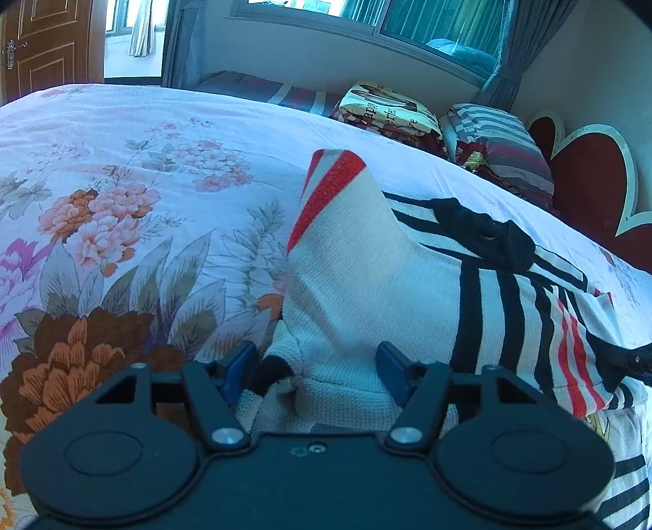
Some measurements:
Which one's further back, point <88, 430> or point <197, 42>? point <197, 42>
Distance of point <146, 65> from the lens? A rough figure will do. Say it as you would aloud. two hundred forty-two centimetres
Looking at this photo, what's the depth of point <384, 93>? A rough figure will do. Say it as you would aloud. one hundred thirty-two centimetres
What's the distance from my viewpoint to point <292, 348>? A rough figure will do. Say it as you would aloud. fourteen centimetres
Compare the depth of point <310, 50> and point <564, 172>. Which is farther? point <310, 50>
